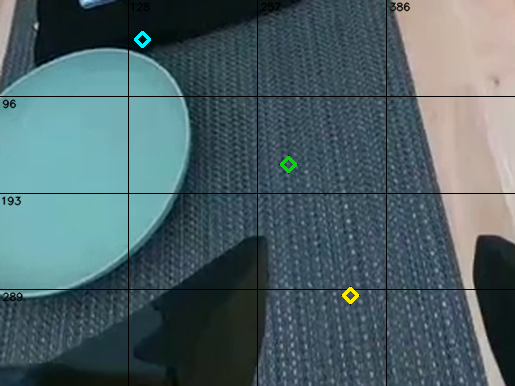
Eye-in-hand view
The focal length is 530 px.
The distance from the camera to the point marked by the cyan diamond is 0.462 metres.
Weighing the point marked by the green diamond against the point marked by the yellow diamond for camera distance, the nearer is the point marked by the yellow diamond.
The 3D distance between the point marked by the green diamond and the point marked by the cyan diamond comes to 0.183 metres.
